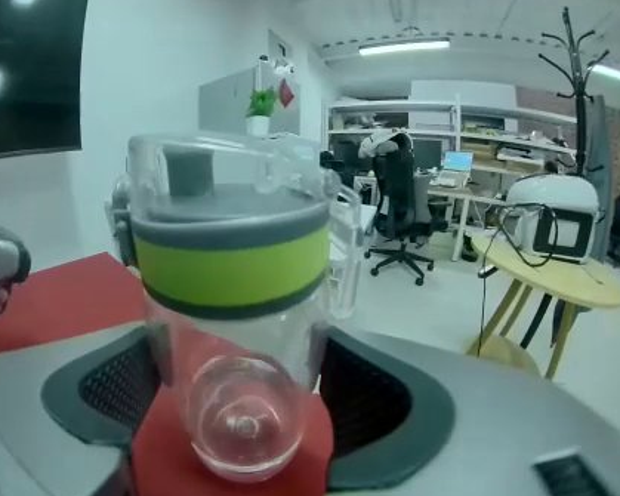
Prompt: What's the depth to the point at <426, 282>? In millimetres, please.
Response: Maybe 1990 millimetres.

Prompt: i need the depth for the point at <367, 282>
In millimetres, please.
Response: Close to 1942 millimetres.

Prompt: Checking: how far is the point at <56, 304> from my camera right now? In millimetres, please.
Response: The depth is 207 millimetres.

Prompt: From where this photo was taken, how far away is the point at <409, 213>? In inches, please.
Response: About 71.1 inches.

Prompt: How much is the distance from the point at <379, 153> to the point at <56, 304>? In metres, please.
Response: Looks like 1.954 metres.

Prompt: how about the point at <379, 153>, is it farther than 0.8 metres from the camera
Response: Yes.

